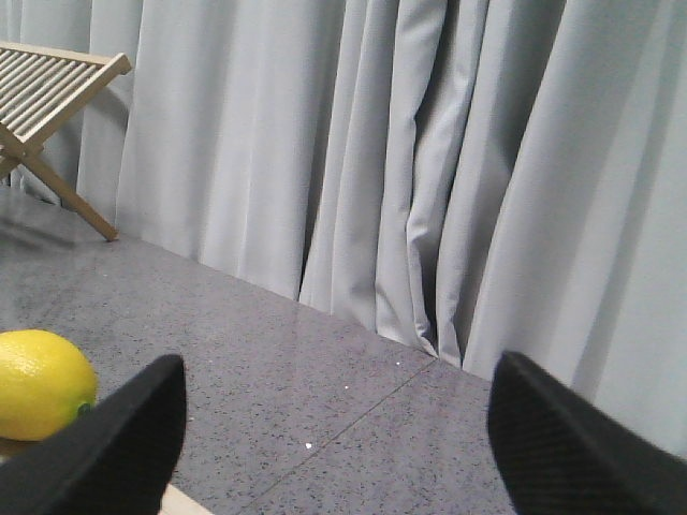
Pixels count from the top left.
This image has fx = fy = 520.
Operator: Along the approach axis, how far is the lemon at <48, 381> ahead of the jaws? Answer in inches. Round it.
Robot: Roughly 6 in.
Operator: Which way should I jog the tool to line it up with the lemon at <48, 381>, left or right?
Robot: Left, no doubt.
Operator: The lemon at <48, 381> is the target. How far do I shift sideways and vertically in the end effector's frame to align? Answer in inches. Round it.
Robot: The gripper should go 7 in left and 4 in down.
